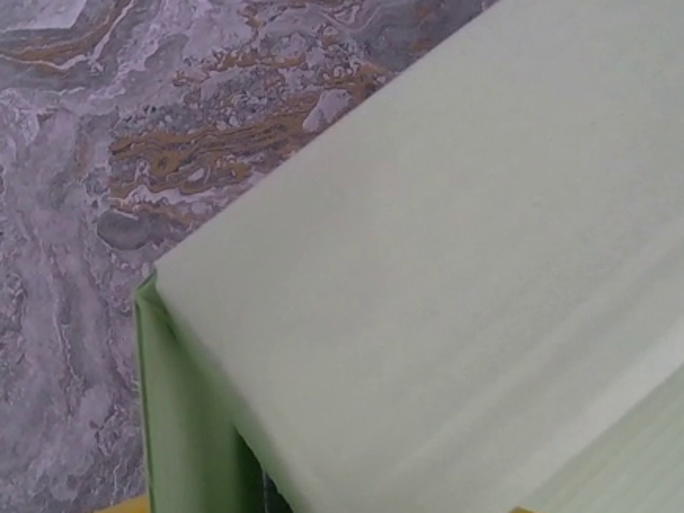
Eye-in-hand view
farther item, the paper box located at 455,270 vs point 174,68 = point 174,68
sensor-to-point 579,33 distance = 6.6cm
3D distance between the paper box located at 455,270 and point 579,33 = 2.9cm
